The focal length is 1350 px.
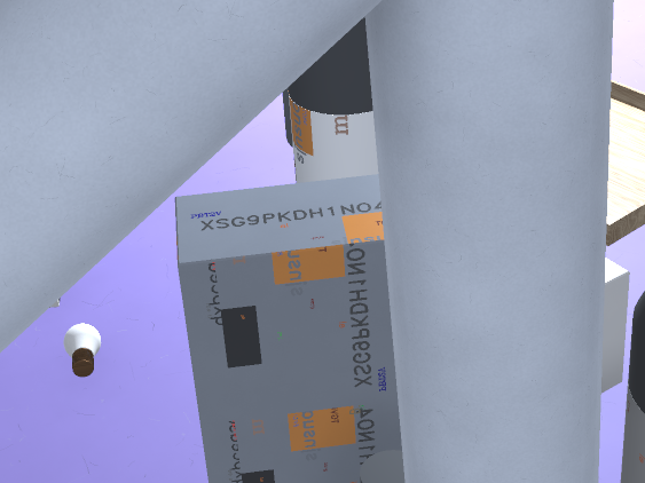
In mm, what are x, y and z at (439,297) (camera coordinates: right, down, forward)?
(30, 14, 352)

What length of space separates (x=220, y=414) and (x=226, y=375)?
24 millimetres

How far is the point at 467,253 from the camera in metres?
0.339

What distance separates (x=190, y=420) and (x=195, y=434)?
0.044 ft

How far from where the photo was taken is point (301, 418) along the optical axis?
25.89 inches

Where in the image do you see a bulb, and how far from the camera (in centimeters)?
(83, 348), 88.0 centimeters

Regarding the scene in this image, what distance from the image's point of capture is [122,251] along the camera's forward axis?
39.67 inches

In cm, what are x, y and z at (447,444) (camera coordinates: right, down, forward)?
(3.5, 5.8, 38.4)

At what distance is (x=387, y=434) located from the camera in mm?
670

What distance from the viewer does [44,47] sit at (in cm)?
28.3

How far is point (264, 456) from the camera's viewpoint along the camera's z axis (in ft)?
2.191

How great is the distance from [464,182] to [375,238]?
0.929 feet

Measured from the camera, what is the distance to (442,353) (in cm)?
36.3

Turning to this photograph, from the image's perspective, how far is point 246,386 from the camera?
64.3 centimetres
